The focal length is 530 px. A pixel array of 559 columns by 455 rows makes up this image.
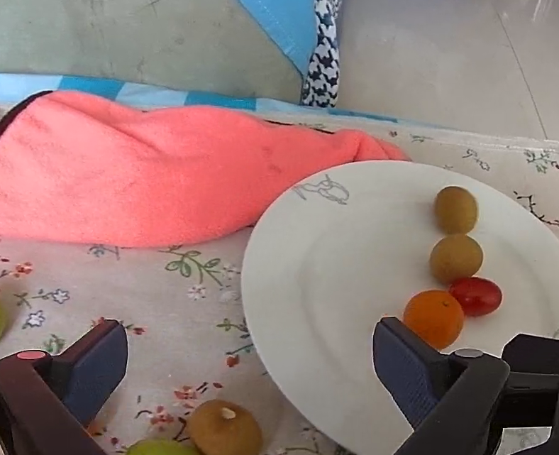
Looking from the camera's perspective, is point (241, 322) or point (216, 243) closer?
point (241, 322)

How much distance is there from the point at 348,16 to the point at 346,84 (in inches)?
14.50

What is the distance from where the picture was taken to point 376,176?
33.4 centimetres

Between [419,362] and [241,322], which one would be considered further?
[241,322]

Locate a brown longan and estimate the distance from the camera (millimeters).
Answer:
[225, 433], 197 millimeters

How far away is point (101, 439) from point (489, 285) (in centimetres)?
20.8

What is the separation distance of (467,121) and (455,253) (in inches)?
33.73

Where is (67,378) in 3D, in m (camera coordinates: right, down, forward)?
(-0.044, 0.032, 0.102)

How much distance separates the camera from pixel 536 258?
11.99 inches

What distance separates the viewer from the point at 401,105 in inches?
41.51

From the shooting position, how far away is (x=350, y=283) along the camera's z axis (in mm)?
282

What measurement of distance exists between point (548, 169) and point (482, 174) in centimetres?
6.6

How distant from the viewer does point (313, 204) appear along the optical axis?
31.0 cm

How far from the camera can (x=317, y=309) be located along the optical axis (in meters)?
0.266

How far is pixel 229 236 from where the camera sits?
306 mm

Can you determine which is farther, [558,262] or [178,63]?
[178,63]

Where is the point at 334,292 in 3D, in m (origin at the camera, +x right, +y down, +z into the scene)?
(0.029, 0.034, 0.277)

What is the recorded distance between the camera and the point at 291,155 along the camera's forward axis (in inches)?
13.26
